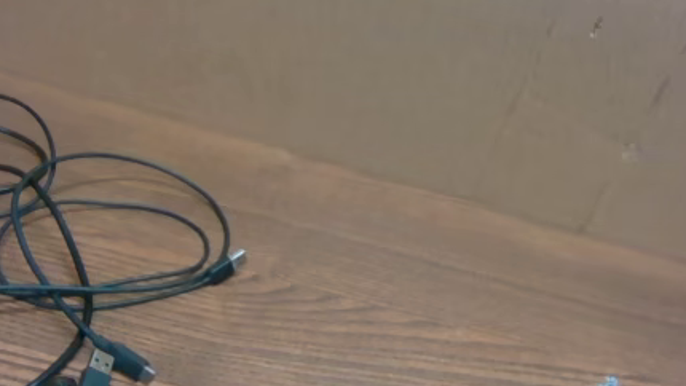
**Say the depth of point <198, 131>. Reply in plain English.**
From the lens, point <198, 131> is about 60.8 centimeters away.

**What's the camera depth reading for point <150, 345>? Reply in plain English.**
Judging by eye, point <150, 345> is 30.8 centimeters from the camera.

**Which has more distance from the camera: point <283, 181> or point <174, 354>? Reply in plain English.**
Of the pair point <174, 354> and point <283, 181>, the one farther out is point <283, 181>.

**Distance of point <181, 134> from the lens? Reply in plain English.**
The distance between the lens and point <181, 134> is 58.7 centimeters.

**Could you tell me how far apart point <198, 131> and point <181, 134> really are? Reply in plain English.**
Point <181, 134> lies at a distance from point <198, 131> of about 2.6 centimeters.

